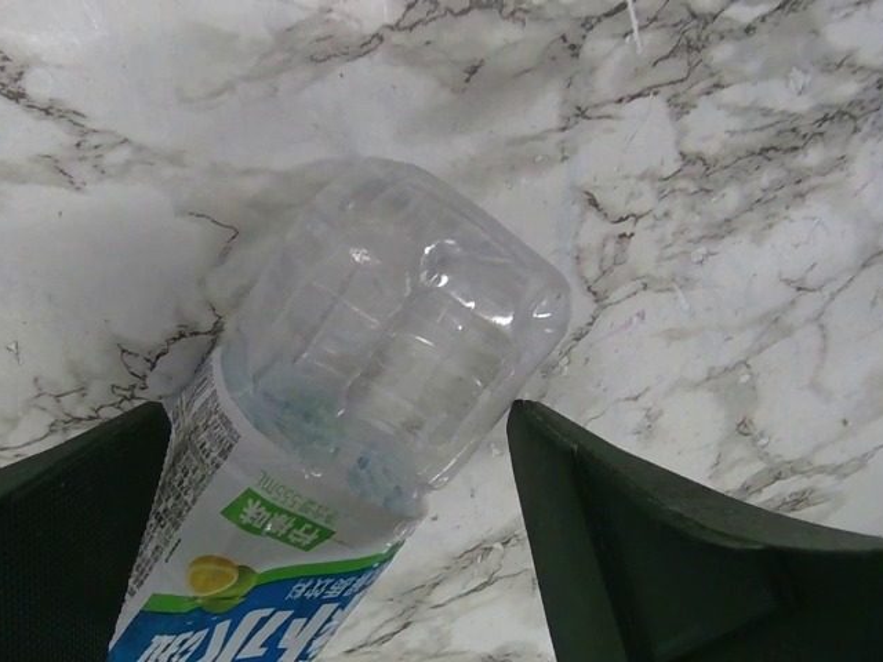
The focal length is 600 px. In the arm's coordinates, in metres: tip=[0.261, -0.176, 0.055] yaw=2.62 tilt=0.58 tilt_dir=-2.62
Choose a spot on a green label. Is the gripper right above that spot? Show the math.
Green label: at (251, 513)
Going straight down, the gripper lands at: (298, 350)
Error right in the picture ~ -0.024 m
Error up in the picture ~ -0.015 m
Picture right, in the arm's axes = (cos(yaw), sin(yaw)) = (cos(2.62), sin(2.62)) = (-0.867, 0.498)
Picture up, in the arm's axes = (-sin(yaw), cos(yaw)) = (-0.498, -0.867)
Move = error right * picture right + error up * picture up = -0.024 * (-0.867, 0.498) + (-0.015) * (-0.498, -0.867) = (0.028, 0.001) m
New position = tip + move = (0.261, -0.176) + (0.028, 0.001) = (0.289, -0.175) m
Length of the move = sqrt(0.028**2 + 0.001**2) = 0.028 m
Lined up (within 0.02 m)? 0.028 >= 0.02, so no
